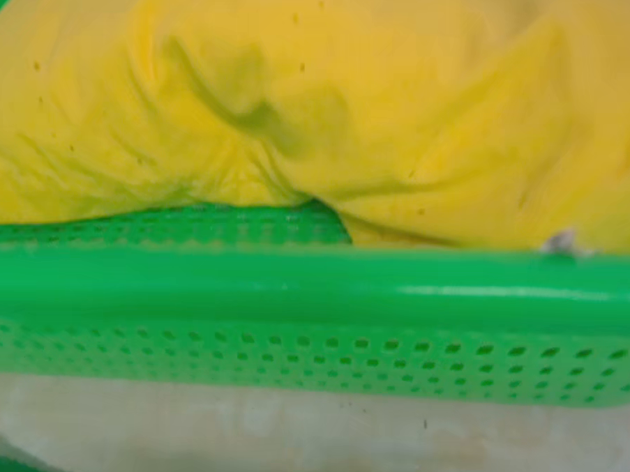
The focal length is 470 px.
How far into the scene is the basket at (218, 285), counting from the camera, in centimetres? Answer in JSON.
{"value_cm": 8.8}
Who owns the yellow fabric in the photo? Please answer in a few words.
The photo cannot show that.
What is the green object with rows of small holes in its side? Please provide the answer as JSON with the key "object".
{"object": "basket"}
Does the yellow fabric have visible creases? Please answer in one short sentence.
Yes, the yellow fabric has visible creases.
